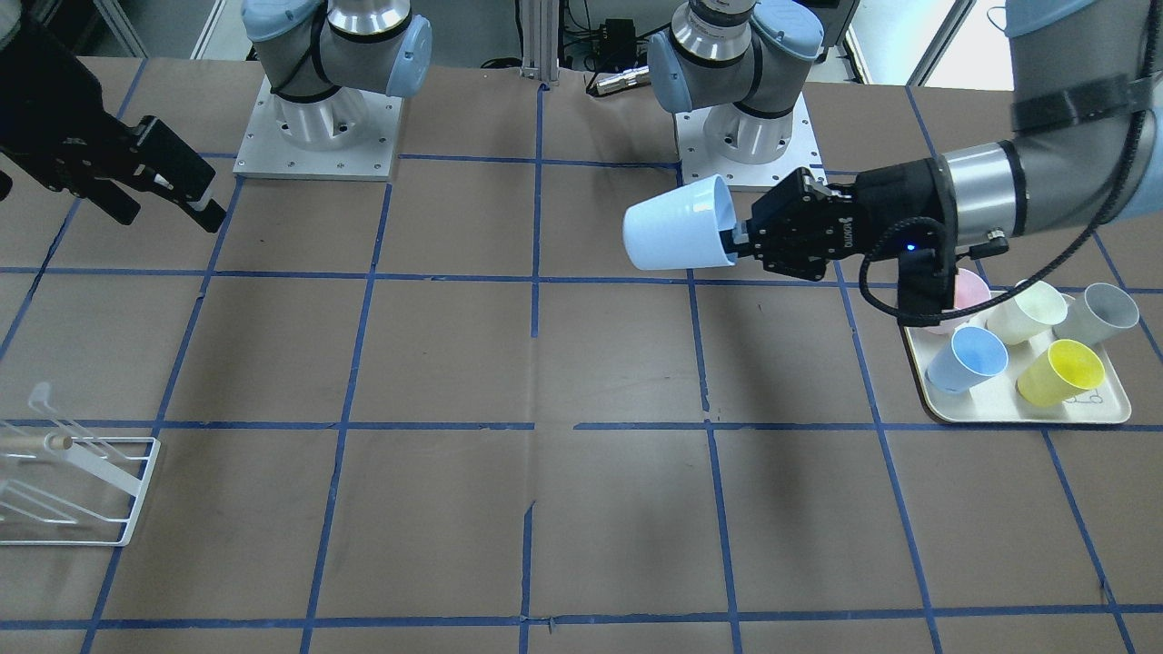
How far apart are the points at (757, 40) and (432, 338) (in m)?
0.63
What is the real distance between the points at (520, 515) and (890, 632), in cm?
46.2
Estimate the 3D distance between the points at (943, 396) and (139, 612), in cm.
105.5
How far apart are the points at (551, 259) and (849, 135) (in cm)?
61.7
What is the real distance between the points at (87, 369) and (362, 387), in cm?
37.5
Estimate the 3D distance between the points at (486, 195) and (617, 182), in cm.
22.3
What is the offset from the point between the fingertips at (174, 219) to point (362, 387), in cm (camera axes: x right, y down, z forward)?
3.8, 17.0, 34.0
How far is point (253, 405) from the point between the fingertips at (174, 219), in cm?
38.7
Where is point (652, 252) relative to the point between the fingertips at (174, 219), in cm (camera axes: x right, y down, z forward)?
40.0, 2.7, 0.1
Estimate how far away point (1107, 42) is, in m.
0.42
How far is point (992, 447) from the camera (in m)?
0.87
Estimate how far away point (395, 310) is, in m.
0.94
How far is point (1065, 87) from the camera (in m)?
0.43
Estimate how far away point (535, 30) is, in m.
1.10
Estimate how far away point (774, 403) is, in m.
0.89
